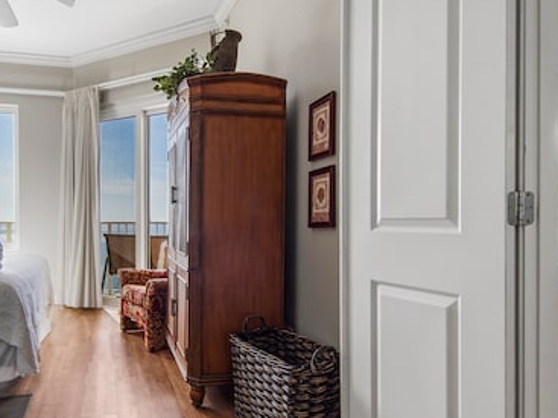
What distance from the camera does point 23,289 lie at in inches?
95.5

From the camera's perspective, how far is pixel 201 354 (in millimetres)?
2416

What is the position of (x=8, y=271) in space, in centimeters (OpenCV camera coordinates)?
(-163, 38, 257)

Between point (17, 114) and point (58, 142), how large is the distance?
1.83ft

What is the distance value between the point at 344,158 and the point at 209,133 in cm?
89

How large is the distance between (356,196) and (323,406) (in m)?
0.90

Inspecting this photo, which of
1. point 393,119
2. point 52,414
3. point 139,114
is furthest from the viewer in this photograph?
point 139,114

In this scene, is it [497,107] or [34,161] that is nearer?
[497,107]

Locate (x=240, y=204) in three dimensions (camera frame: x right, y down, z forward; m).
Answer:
(-0.21, -0.02, 2.51)

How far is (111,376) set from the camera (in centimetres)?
285

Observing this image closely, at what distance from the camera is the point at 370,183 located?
173 centimetres

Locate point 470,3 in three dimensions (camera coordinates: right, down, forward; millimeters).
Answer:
(516, -566, 1424)

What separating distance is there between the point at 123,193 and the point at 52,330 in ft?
5.72

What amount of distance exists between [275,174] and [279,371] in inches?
42.5

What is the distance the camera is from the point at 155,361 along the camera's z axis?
3.23 m

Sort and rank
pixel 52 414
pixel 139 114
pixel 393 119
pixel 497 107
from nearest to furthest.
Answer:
1. pixel 497 107
2. pixel 393 119
3. pixel 52 414
4. pixel 139 114

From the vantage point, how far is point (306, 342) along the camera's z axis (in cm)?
236

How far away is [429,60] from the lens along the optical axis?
1.53m

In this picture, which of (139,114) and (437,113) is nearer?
(437,113)

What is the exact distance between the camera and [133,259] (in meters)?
5.03

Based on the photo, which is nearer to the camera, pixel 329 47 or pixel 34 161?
pixel 329 47

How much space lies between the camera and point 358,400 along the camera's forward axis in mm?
1754

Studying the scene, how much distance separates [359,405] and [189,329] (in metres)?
1.02
